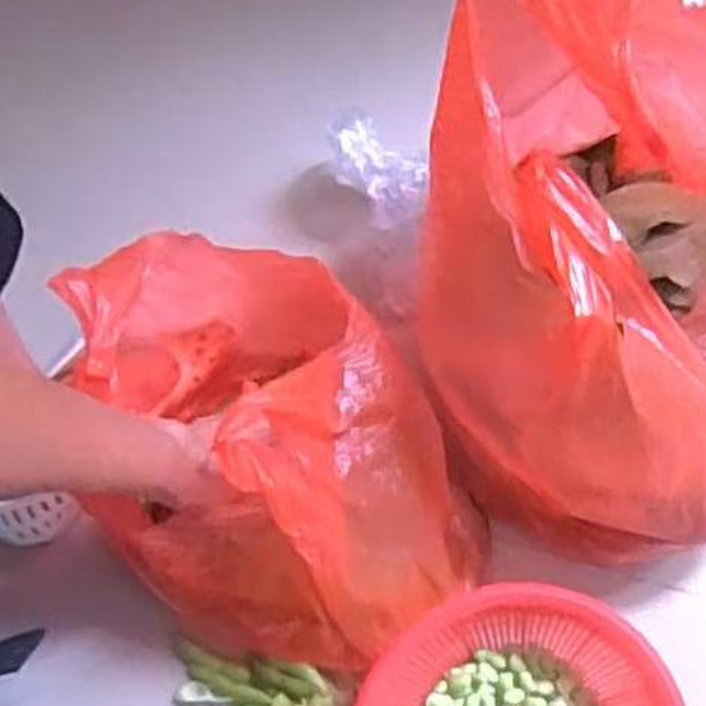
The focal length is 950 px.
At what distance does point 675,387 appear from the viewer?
0.509 m

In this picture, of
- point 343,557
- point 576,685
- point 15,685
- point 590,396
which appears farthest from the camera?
point 15,685

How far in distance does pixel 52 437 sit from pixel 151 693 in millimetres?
271

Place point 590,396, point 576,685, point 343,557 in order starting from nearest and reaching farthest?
1. point 590,396
2. point 343,557
3. point 576,685

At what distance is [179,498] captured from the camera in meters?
0.536

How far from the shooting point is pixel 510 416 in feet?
1.705

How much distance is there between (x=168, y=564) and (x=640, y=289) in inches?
12.39

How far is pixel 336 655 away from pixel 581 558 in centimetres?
17.1

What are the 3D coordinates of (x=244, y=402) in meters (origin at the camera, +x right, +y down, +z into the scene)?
(-0.051, 0.026, 0.474)

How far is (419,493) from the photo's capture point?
569mm

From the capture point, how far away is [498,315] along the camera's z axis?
50.6 centimetres

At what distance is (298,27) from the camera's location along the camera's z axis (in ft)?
3.208

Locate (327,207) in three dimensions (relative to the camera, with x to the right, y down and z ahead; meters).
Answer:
(-0.015, -0.102, 0.711)

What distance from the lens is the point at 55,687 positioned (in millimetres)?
641

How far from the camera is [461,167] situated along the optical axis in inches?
19.87

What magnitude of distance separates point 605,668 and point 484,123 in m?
0.342

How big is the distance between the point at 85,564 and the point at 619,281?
1.368 feet

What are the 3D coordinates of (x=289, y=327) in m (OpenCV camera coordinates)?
(-0.041, -0.015, 0.666)

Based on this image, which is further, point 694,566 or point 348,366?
point 694,566

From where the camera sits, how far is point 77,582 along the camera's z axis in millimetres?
685

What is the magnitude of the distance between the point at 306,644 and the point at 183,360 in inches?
8.03

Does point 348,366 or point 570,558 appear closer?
point 348,366

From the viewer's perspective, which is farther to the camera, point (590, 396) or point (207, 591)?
point (207, 591)
